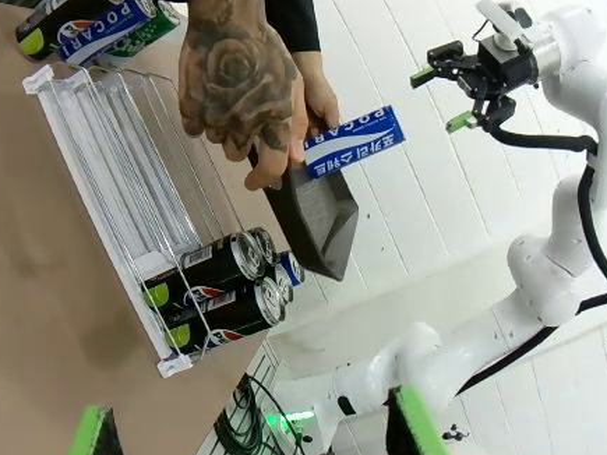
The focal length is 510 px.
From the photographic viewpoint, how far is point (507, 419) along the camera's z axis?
240.7cm

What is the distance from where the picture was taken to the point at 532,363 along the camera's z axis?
2.30m

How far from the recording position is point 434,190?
6.765 feet

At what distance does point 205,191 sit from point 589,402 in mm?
2469

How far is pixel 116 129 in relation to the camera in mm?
640

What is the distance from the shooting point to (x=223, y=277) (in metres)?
0.52

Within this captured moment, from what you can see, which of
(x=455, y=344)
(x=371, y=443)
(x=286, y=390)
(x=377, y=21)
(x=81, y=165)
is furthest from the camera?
(x=371, y=443)

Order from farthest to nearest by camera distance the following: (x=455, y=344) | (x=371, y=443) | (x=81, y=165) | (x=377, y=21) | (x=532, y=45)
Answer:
(x=371, y=443) > (x=377, y=21) > (x=455, y=344) > (x=532, y=45) > (x=81, y=165)

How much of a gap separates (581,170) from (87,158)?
2018mm

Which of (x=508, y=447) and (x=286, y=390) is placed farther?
(x=508, y=447)

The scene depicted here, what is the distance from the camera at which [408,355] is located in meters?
1.03

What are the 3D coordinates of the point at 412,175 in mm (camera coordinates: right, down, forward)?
(451, -217, 2059)

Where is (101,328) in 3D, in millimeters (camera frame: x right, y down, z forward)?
(-205, 102, 479)

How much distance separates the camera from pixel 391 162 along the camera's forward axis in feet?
6.75

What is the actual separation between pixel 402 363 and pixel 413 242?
1165 millimetres

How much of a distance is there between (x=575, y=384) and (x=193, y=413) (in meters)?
2.41

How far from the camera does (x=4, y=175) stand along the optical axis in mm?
422

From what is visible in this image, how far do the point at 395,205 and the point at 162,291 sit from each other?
1.67 metres

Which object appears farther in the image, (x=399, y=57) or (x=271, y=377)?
(x=399, y=57)

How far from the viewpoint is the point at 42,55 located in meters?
0.53

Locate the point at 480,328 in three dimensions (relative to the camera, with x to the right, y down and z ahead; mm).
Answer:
(363, 202, 976)

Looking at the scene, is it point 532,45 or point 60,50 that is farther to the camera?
point 532,45

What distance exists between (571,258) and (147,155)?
760mm
